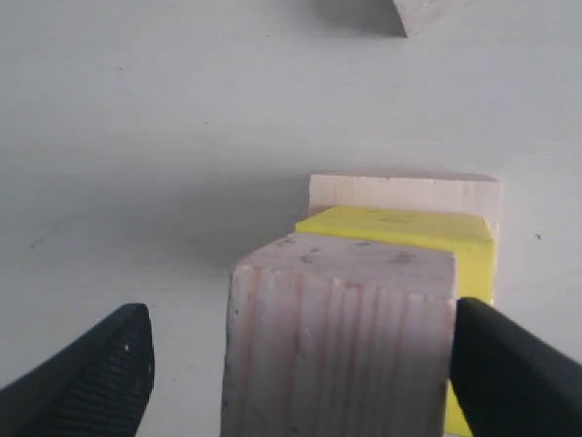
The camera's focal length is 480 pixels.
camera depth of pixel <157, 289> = 0.344 metres
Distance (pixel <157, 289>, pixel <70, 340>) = 0.093 metres
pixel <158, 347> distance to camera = 0.351 metres
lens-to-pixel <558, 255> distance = 0.257 metres
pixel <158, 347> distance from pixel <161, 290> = 0.043 metres
